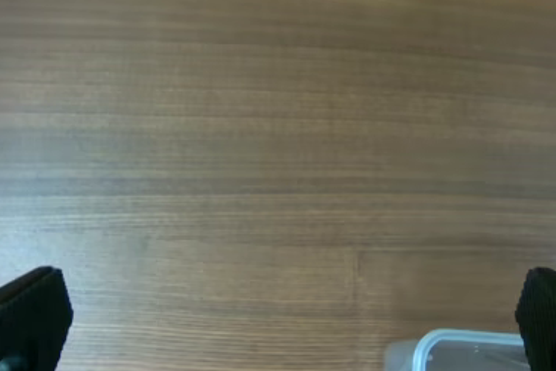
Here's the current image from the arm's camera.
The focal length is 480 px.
In camera coordinates, the container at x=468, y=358 has a depth of 0.358 meters.
To be in line with the container, the fingertips should slide 0.130 meters right.
